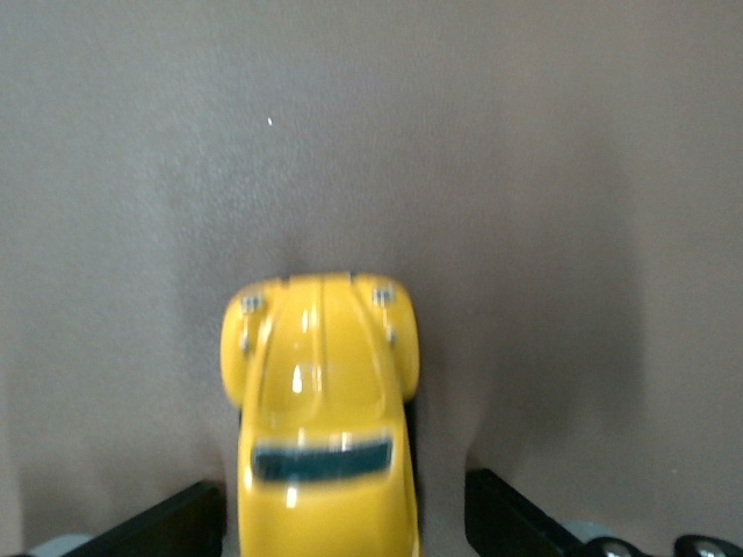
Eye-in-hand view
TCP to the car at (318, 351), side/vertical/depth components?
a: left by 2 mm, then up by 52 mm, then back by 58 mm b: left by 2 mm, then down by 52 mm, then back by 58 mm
a
